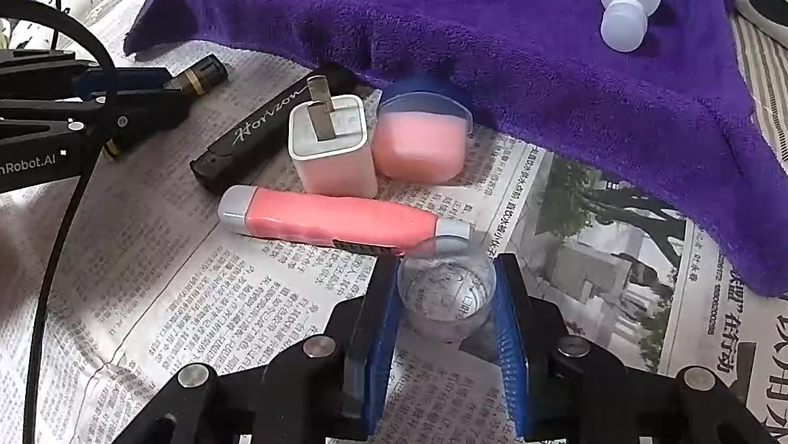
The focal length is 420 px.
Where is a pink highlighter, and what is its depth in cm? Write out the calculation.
Pixel: (330, 221)
Edges: (341, 247), (347, 197)
Apparent size = √((347 − 341)² + (247 − 197)²) = 50 px
True size ≈ 1.6 cm
Depth = focal length × true size ÷ apparent size = 420 × 1.6 ÷ 50 = 13.4 cm
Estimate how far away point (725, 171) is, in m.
0.12
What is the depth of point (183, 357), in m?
0.10
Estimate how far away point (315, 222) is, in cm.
12.7
